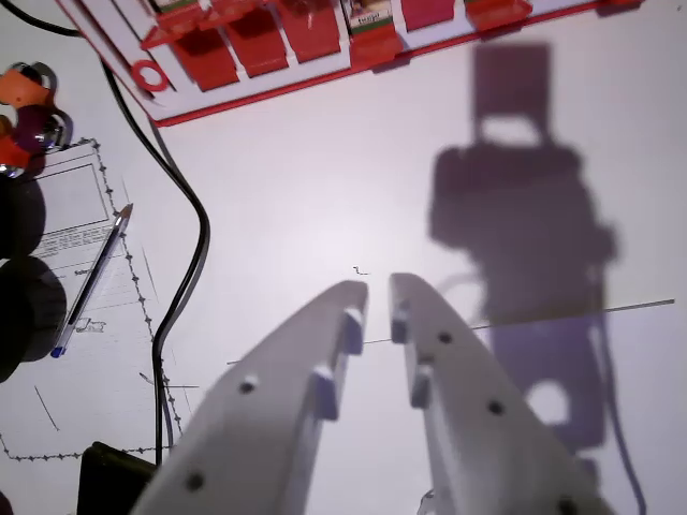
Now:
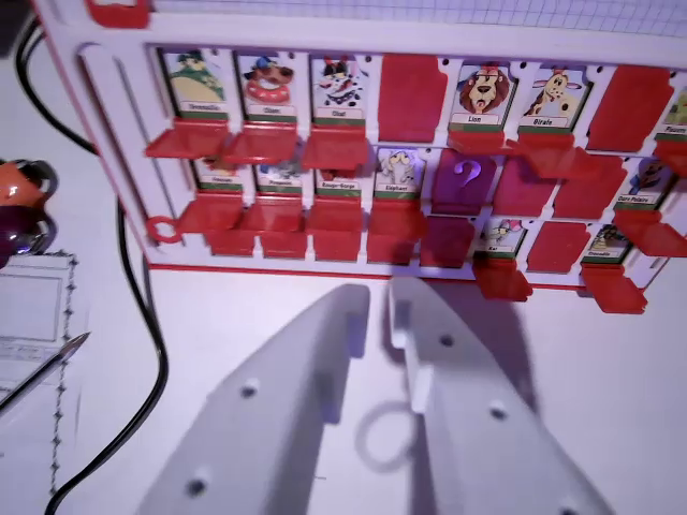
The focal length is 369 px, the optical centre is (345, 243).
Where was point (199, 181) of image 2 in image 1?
[156, 5]
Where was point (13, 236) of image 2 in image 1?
[37, 136]
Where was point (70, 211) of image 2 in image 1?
[75, 101]
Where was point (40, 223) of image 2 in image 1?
[54, 116]
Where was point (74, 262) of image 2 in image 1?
[96, 145]
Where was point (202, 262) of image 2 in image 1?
[198, 104]
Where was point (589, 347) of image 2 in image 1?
[620, 72]
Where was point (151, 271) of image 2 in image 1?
[160, 129]
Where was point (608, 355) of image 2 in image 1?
[643, 76]
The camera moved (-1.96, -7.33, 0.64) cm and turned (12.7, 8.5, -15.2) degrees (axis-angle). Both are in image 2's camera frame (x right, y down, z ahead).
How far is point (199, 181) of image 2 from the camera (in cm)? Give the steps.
In image 1: (156, 5)
Lens distortion: small
Corrected for the turn = (156, 5) rotated by (-12.7, -8.5, 15.2) degrees = (168, 51)
Parallax in y = 51 − 181 = -130 px
Pixels from centre = 51 − 243 = -192 px
Depth = (focal length × move down − pixels from centre × move ahead) / parallax = (369 × (-7.33) − (-192) × 0.64) / (-130) = (-2704.77 − (-122.88)) / (-130) = -2581.89 / (-130) = 19.9 cm
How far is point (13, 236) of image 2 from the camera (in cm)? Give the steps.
In image 1: (37, 136)
Lens distortion: small
Corrected for the turn = (37, 136) rotated by (-12.7, -8.5, 15.2) degrees = (-10, 123)
Parallax in y = 123 − 236 = -113 px
Pixels from centre = 123 − 243 = -120 px
Depth = (focal length × move down − pixels from centre × move ahead) / parallax = (369 × (-7.33) − (-120) × 0.64) / (-113) = (-2704.77 − (-76.8)) / (-113) = -2627.97 / (-113) = 23.3 cm
